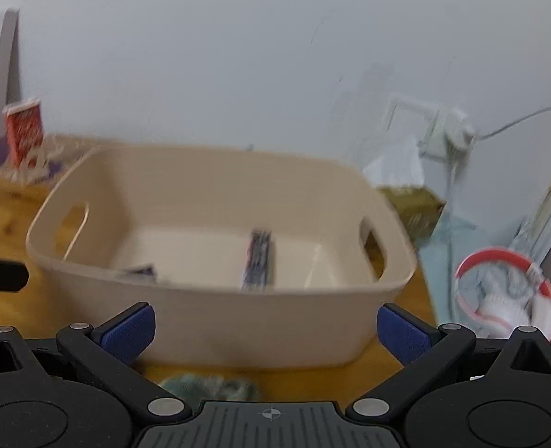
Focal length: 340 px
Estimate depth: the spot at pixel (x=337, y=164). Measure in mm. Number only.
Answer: 376
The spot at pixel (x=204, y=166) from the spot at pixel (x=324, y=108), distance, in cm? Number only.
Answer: 27.3
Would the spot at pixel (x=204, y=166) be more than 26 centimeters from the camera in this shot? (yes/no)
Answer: yes
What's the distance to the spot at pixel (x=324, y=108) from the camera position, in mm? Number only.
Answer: 550
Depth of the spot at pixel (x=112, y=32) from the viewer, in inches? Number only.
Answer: 20.3
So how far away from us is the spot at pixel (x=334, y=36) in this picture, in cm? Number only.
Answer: 48.3
